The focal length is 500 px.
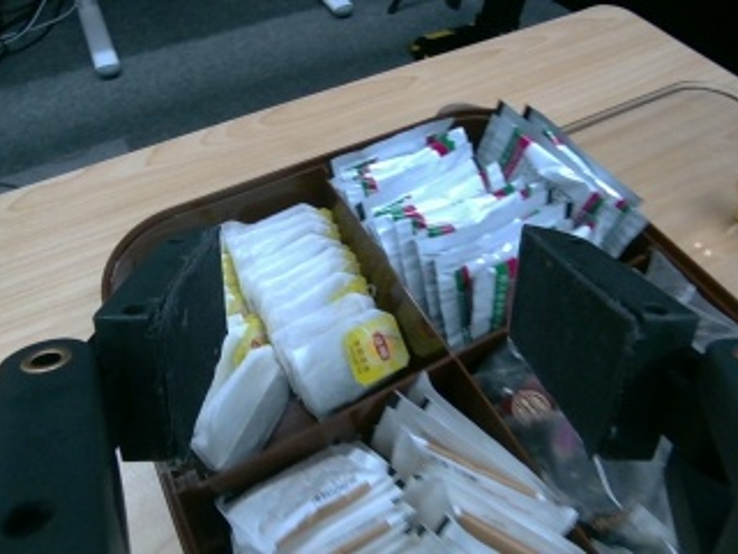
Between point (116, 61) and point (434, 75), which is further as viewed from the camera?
point (116, 61)

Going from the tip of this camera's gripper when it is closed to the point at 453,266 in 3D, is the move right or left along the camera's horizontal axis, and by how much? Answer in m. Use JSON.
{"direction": "right", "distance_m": 0.037}

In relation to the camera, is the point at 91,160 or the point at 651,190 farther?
the point at 91,160

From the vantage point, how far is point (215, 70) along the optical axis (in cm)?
148.0

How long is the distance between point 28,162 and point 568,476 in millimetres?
1452

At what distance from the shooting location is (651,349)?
75 mm

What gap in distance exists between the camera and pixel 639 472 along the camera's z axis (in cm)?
18.6

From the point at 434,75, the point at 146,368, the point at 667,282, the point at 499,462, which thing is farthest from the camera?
the point at 434,75

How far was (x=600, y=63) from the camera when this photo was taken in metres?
0.452

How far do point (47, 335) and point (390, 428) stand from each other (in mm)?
197

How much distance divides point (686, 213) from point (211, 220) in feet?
1.026

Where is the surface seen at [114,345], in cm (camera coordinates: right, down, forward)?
(-3.7, 1.0, 7.1)

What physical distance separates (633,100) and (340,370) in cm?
34.9

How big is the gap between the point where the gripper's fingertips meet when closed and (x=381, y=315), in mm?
144

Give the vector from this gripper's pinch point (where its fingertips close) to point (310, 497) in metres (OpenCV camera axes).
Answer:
(-0.025, 0.083, 0.079)

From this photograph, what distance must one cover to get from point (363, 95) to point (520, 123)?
163 millimetres

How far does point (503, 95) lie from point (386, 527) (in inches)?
13.76

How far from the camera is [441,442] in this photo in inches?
8.00

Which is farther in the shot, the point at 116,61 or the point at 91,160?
the point at 116,61

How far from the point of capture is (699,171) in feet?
1.241

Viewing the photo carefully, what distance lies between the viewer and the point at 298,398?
0.246 meters

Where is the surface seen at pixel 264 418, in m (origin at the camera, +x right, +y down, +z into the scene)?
(-0.049, 0.066, 0.230)

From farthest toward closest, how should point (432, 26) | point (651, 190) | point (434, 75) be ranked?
point (432, 26), point (434, 75), point (651, 190)

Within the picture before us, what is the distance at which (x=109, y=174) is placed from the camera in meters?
0.337

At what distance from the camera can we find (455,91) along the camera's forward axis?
1.365 ft

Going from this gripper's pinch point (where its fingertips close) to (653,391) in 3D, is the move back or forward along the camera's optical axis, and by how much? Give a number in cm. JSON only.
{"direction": "back", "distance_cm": 3.5}

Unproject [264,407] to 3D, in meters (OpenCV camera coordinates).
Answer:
(-0.049, 0.061, 0.230)
